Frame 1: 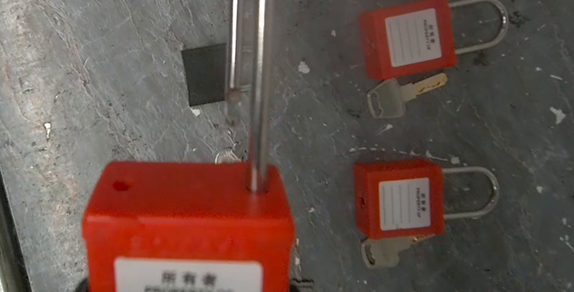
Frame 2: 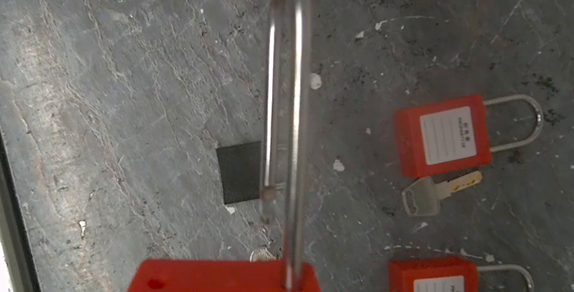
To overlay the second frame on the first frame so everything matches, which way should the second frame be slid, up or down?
Up
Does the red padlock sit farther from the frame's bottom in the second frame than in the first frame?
No
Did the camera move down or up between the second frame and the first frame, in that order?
Down
